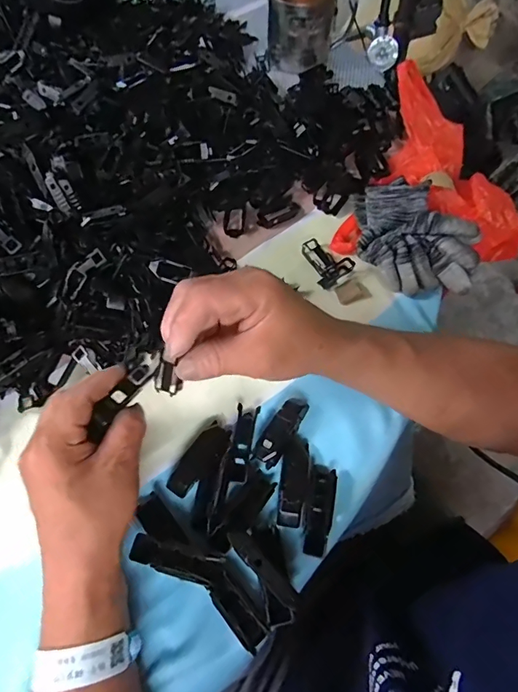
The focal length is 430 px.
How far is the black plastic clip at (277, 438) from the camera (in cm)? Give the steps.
Endpoints: (299, 398), (261, 462)
True size ≈ 6.4 cm
Apparent size = √((299 − 261)² + (462 − 398)²) = 74 px
Distance = focal length × true size ÷ apparent size = 430 × 6.4 ÷ 74 = 37.2 cm
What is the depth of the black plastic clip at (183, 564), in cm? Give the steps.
Endpoints: (132, 545), (224, 576)
True size ≈ 7.1 cm
Apparent size = √((224 − 132)² + (576 − 545)²) = 97 px
Distance = focal length × true size ÷ apparent size = 430 × 7.1 ÷ 97 = 31.5 cm
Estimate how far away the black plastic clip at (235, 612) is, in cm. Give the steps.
Endpoints: (217, 580), (261, 642)
True size ≈ 5.4 cm
Apparent size = √((261 − 217)² + (642 − 580)²) = 76 px
Distance = focal length × true size ÷ apparent size = 430 × 5.4 ÷ 76 = 30.6 cm
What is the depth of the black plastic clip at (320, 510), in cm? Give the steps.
Endpoints: (323, 465), (311, 556)
True size ≈ 7.3 cm
Apparent size = √((323 − 311)² + (556 − 465)²) = 92 px
Distance = focal length × true size ÷ apparent size = 430 × 7.3 ÷ 92 = 34.1 cm
